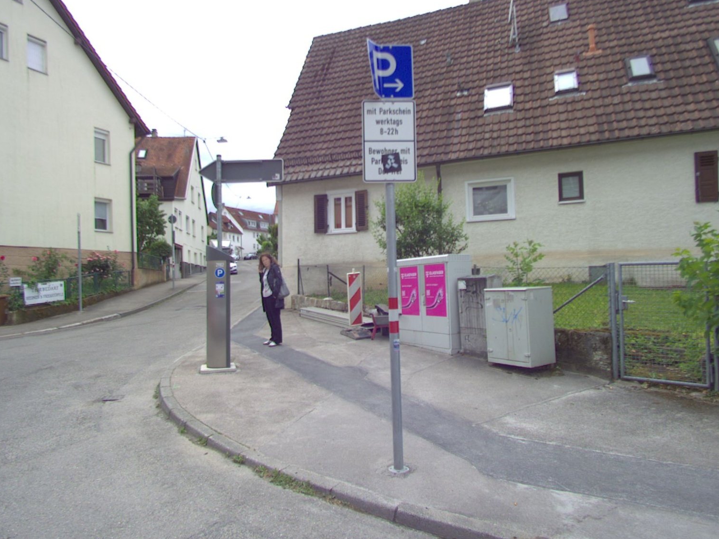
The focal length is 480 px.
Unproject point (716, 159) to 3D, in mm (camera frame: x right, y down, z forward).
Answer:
(7923, -2371, 11049)

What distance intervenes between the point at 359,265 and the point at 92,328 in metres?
7.89

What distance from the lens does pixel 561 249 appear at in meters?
12.1

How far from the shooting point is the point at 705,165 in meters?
11.1

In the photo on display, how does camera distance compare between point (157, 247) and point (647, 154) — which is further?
point (157, 247)

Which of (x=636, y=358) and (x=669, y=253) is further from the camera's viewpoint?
(x=669, y=253)

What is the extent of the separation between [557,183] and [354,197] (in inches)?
214

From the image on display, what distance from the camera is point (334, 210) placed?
563 inches

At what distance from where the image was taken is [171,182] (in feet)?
125

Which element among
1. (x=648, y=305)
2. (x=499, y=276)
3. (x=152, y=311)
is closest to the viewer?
(x=499, y=276)

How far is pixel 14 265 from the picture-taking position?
17494 mm

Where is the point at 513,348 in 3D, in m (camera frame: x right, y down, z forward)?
(2.05, 1.03, 6.50)

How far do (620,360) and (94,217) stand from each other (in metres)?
20.9

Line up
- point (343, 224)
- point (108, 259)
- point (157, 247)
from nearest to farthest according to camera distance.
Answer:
point (343, 224)
point (108, 259)
point (157, 247)

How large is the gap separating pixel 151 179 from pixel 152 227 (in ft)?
32.5

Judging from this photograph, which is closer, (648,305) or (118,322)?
(648,305)

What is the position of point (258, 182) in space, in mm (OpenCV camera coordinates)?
(-1611, -1353, 7537)

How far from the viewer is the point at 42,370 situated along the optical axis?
25.2 ft

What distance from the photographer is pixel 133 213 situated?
2220cm

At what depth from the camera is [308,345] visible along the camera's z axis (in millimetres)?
8859

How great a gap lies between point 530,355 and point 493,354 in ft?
2.93

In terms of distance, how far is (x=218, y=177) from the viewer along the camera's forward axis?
759 centimetres

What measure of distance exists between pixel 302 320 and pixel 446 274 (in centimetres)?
582
